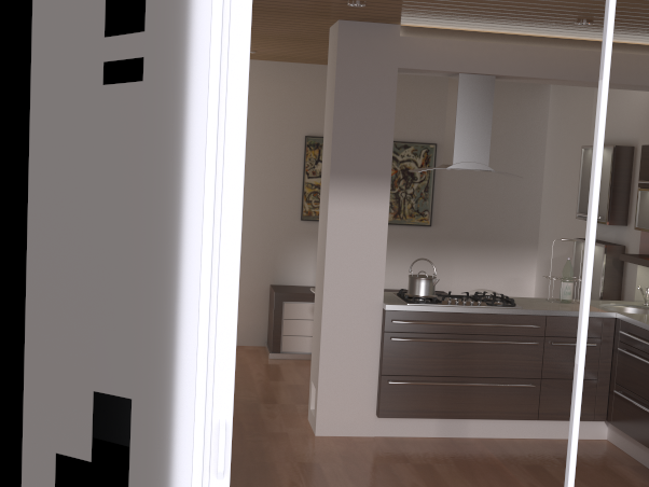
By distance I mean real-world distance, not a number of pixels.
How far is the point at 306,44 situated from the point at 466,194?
2608mm

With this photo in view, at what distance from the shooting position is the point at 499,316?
249 inches

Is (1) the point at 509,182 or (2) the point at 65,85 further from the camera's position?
(1) the point at 509,182

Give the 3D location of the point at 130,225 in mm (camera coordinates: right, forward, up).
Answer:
(-527, 2607, 48)

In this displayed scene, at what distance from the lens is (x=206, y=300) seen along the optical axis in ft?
8.72

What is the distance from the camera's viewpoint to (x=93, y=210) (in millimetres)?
2588

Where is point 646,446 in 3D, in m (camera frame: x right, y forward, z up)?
(2.01, 5.92, -1.27)

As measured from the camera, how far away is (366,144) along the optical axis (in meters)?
6.16

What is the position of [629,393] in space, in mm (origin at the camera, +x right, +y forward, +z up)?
(1981, 6187, -978)

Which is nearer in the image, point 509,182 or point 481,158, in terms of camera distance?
point 481,158

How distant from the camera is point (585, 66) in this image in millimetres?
6314

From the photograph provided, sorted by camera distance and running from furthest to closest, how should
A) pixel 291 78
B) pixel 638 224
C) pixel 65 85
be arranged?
pixel 291 78
pixel 638 224
pixel 65 85

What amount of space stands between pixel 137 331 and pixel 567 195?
677cm

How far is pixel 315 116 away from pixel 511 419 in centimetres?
380

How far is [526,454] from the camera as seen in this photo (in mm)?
6154

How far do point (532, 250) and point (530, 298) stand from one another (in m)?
2.67

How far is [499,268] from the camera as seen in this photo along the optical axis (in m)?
9.43

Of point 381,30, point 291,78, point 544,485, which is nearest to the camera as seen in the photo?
point 544,485

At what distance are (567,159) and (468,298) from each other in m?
2.78

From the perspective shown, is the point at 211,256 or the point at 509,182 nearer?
the point at 211,256

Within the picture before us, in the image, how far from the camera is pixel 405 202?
9.22 meters

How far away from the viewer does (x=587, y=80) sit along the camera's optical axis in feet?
20.7

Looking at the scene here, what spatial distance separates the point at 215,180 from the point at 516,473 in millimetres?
3782
